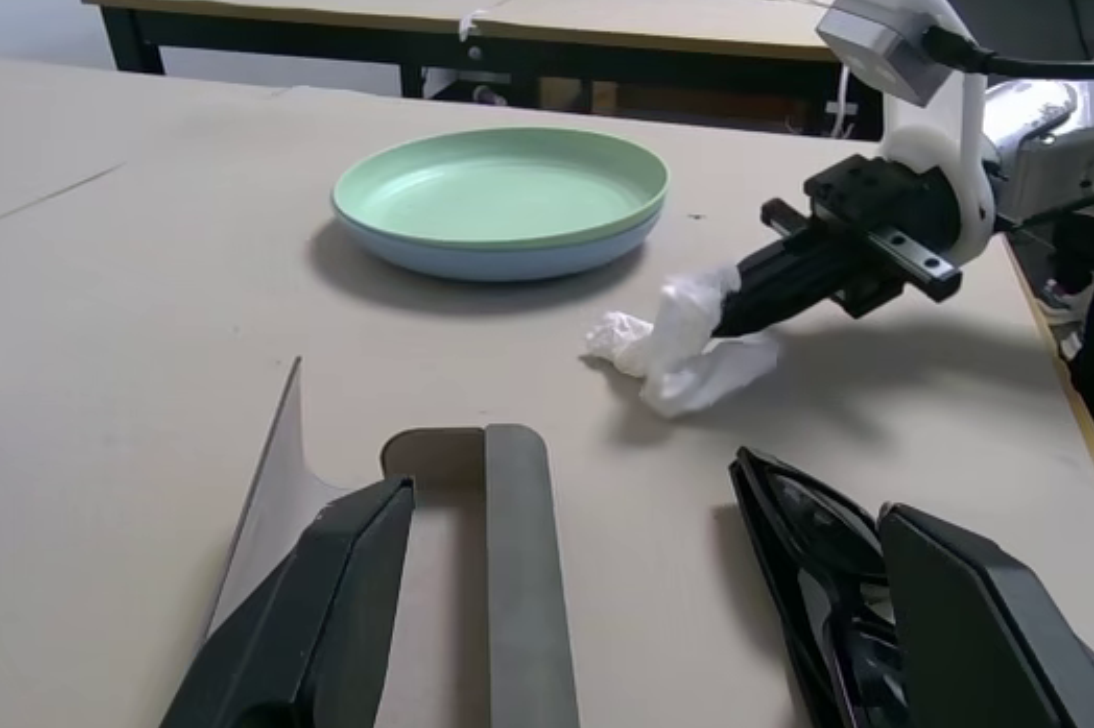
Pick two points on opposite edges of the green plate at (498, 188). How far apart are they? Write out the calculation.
True size ≈ 19.0 cm
Opposite edges: (335, 188), (664, 188)
Apparent size = 664 - 335 = 329 px
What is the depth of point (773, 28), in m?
1.00
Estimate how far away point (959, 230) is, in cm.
35.4
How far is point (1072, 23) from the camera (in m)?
2.14
